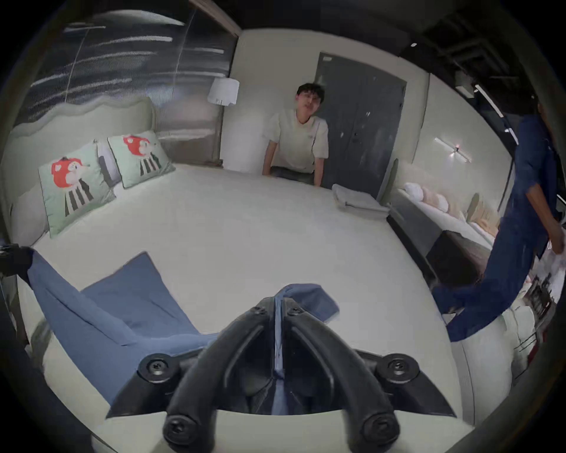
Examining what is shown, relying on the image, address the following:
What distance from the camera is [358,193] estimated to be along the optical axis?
3.320 feet

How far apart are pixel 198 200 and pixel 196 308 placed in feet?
1.680

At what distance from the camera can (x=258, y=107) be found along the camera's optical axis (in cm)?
209.3

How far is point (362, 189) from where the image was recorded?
8.354 ft

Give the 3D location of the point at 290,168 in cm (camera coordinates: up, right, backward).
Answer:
(47.3, 5.8, -130.1)

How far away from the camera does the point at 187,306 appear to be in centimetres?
27.1

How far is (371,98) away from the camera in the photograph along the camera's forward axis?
1.789 meters

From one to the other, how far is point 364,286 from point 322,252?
0.164m

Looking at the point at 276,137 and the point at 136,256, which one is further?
the point at 276,137

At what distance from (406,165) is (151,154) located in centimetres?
307.7

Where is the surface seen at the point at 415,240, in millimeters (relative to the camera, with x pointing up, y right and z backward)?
(-148, 1463, -1479)

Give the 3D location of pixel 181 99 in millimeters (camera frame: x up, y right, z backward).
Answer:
(1458, -1159, -1306)

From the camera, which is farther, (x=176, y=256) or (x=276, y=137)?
(x=276, y=137)

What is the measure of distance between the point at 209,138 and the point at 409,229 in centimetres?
298.7

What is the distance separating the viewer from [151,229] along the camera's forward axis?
0.438 metres

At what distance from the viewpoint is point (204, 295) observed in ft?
0.997

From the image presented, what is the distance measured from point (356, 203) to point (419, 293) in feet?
1.779

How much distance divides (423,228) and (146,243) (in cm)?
214.9

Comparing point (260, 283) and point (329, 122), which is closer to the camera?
point (260, 283)

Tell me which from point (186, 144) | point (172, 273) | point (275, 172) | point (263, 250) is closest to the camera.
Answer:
point (172, 273)

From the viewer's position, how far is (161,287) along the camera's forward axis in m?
0.285

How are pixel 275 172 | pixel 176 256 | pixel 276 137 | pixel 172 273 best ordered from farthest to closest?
1. pixel 275 172
2. pixel 276 137
3. pixel 176 256
4. pixel 172 273

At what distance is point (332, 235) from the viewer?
0.598 m
